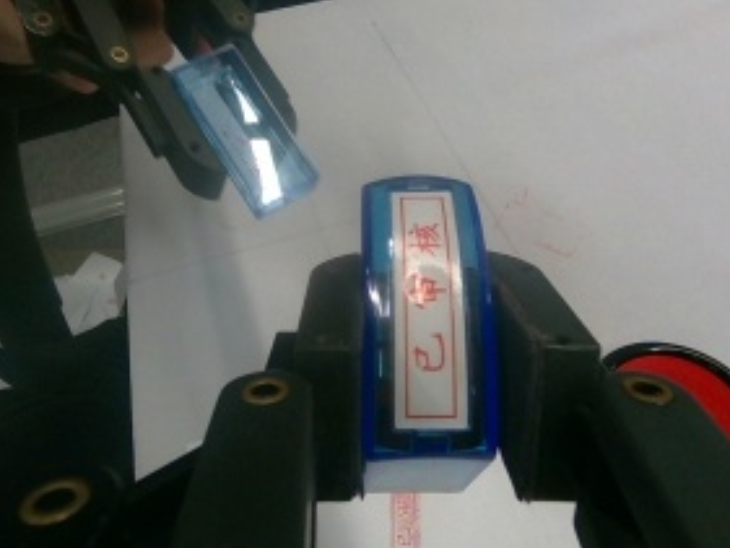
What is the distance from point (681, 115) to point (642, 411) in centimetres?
34.5

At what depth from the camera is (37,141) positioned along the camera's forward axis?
1.434 m

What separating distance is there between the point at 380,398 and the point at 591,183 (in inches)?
10.75

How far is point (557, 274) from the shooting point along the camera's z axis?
282mm

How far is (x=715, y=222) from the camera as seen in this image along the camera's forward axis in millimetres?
293

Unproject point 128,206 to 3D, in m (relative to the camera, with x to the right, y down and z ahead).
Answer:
(-0.141, -0.041, 0.338)

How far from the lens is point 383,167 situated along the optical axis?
0.340 meters

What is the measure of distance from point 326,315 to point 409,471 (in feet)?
0.095

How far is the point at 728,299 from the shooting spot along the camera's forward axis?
0.264 m

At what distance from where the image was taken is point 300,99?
387mm

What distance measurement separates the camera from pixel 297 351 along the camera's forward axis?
76mm

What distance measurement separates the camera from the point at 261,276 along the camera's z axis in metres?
0.297

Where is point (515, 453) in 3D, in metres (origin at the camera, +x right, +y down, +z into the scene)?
(0.022, 0.026, 0.082)

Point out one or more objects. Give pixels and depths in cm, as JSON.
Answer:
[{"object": "cap", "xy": [248, 125], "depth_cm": 17.5}, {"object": "blue rectangular stamp", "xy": [427, 320], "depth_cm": 8.8}]

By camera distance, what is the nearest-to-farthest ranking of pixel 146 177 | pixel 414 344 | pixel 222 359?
pixel 414 344 < pixel 222 359 < pixel 146 177

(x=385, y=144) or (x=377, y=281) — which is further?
(x=385, y=144)

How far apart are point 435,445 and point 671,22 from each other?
1.445 ft
